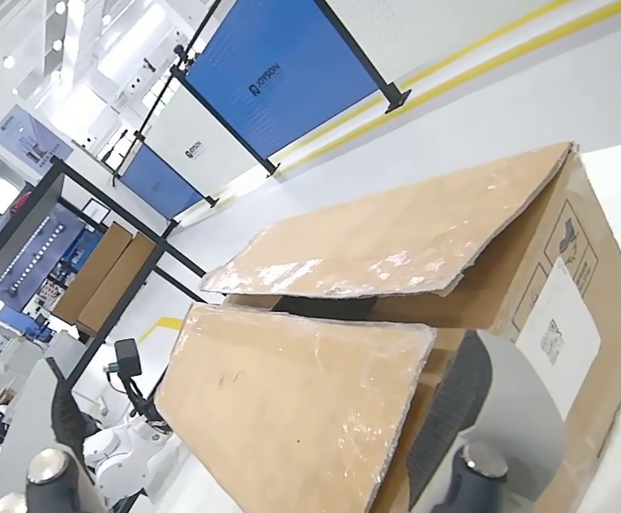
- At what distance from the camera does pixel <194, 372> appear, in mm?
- 343 millimeters.
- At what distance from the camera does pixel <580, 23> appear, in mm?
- 1740 millimeters.
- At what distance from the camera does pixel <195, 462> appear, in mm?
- 538 millimeters.
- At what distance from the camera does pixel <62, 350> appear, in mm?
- 919 millimeters.
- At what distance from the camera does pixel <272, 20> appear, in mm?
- 2374 millimeters.
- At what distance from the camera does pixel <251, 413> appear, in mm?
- 247 millimeters.
